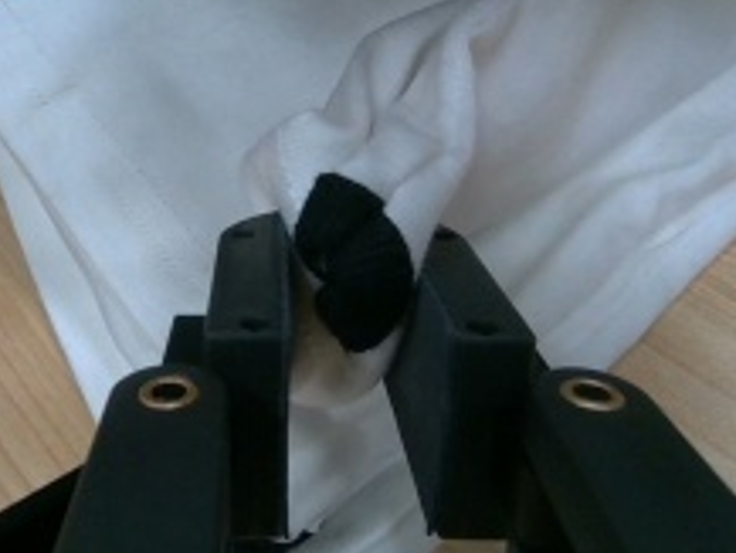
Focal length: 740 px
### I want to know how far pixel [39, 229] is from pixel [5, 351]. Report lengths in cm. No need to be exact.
3

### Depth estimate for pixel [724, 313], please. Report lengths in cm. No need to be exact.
15

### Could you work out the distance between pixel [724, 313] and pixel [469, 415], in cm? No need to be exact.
9

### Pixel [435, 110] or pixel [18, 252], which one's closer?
pixel [435, 110]

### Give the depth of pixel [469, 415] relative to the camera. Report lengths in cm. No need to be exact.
8

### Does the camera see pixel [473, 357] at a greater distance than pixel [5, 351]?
no

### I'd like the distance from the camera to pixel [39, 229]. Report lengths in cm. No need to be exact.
17

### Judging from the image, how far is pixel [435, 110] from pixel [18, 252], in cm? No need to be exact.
12

